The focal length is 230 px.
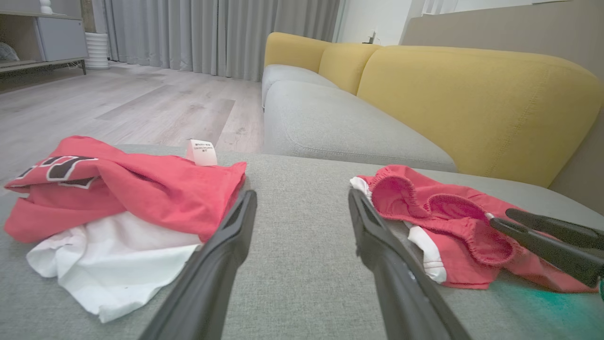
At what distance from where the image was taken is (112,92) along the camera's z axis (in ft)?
5.816

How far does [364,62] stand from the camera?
1.552 meters

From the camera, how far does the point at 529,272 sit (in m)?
0.218

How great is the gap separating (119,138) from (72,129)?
269 mm

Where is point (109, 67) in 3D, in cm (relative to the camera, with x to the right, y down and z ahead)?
(-218.0, -127.6, 249.4)

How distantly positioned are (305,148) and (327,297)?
45.1 centimetres

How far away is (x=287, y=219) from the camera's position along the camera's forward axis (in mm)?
253

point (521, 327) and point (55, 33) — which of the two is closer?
point (521, 327)

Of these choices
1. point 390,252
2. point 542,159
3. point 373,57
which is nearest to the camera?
point 390,252

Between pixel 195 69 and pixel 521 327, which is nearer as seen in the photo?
pixel 521 327

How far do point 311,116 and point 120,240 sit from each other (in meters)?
0.658

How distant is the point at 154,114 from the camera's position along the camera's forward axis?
1.528m

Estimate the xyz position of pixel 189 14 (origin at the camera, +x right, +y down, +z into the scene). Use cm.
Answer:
(-143.8, -211.8, 285.9)

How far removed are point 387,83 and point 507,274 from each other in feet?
3.941

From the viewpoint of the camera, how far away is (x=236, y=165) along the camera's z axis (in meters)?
0.293

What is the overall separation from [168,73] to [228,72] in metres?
0.807

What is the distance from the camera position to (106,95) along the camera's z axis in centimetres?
168.9

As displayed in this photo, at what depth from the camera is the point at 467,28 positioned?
44.11 inches

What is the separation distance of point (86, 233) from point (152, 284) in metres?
0.075

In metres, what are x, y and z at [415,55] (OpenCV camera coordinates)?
(0.529, -0.583, 1.052)

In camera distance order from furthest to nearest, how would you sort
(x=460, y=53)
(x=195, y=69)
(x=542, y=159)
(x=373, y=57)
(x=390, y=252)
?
1. (x=195, y=69)
2. (x=373, y=57)
3. (x=460, y=53)
4. (x=542, y=159)
5. (x=390, y=252)

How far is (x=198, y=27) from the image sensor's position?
294.8 cm

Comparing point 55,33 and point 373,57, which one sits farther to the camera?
point 55,33
